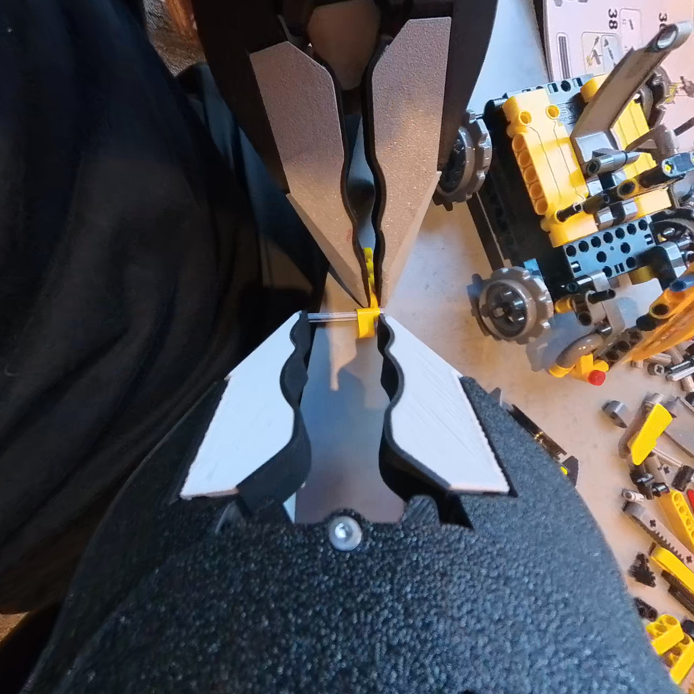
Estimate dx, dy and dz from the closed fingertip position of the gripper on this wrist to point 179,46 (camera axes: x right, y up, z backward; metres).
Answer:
(-0.477, 0.843, -0.677)

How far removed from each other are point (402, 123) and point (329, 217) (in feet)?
0.134

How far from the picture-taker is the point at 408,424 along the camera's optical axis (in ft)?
0.256

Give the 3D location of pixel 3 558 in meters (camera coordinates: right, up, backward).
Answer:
(-0.131, -0.081, -0.111)

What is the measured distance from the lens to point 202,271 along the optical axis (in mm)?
140

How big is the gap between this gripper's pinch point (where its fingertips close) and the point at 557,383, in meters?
0.132

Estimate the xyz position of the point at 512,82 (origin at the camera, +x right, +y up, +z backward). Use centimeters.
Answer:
(10.5, 16.7, -18.4)

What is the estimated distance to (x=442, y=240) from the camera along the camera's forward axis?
0.168 m

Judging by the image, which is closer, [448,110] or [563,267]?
[448,110]

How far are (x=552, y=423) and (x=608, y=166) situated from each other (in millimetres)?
133

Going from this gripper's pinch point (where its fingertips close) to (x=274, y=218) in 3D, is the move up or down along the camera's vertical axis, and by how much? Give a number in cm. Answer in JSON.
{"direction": "up", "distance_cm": 9.0}

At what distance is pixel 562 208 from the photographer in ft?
0.445

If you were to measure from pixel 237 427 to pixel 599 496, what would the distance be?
0.695 ft

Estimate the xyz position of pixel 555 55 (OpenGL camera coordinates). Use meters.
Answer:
(0.134, 0.188, -0.187)

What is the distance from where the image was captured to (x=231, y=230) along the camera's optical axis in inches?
6.61

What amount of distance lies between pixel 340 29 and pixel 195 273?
0.356 ft

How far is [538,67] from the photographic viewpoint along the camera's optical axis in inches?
7.43

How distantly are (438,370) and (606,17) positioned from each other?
285mm

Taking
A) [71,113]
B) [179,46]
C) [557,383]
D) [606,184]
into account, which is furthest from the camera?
[179,46]

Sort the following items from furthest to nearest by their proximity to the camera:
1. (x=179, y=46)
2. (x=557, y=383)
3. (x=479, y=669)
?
(x=179, y=46) → (x=557, y=383) → (x=479, y=669)

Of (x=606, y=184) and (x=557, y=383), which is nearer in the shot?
(x=606, y=184)

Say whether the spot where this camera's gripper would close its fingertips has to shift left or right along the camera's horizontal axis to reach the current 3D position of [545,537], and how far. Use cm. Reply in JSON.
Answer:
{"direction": "right", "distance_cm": 3.8}

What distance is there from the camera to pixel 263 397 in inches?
3.40

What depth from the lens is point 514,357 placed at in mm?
170

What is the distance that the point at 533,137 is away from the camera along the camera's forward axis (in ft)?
0.444

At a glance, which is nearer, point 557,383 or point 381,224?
point 381,224

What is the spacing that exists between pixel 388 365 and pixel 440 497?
0.051m
